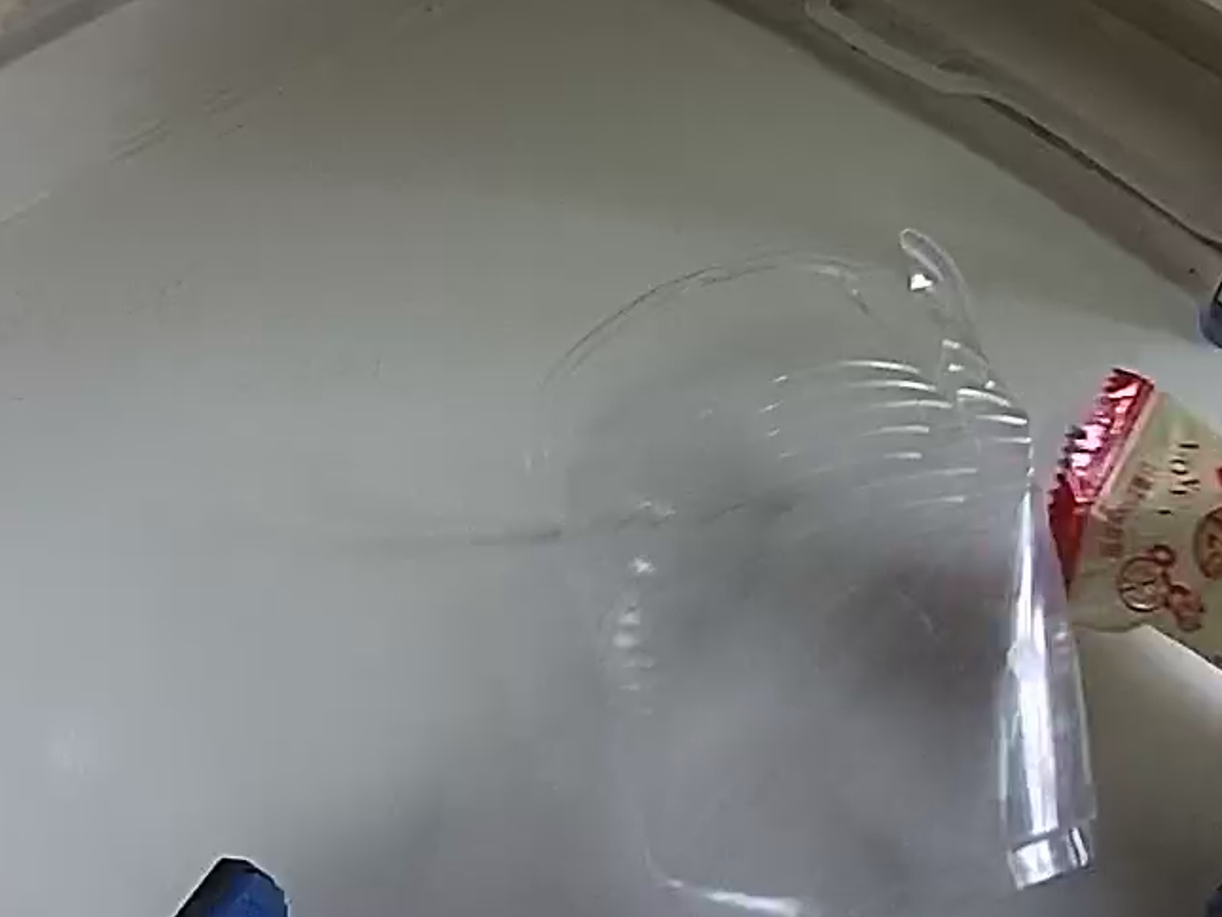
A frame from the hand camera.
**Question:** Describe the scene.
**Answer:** A clear plastic pitcher-like container with a handle sits on a pale grey surface with scuff marks. A red and cream wrapper is partly visible at the right, and blue tips show at the edges of the view. A raised border runs along the upper right.

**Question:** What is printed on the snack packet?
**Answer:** It has some lettering and reddish-brown drawings of round shapes on a pale background.

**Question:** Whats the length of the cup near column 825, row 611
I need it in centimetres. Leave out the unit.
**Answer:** 10.1

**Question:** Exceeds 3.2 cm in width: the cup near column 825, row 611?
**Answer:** Yes.

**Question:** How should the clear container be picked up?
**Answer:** Gently, by its handle.

